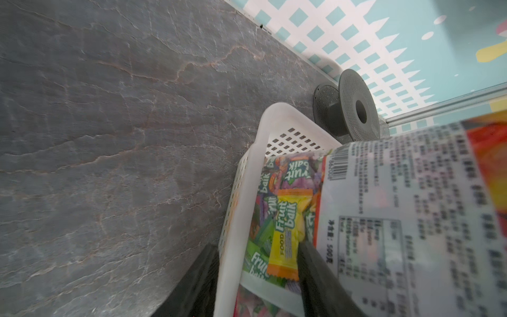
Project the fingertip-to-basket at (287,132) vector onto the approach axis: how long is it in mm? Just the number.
140
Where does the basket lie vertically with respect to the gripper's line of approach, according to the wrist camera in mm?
up by 12
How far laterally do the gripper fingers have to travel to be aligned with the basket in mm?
right by 39
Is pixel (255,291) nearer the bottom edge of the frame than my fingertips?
yes
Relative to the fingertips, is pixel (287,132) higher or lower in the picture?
higher
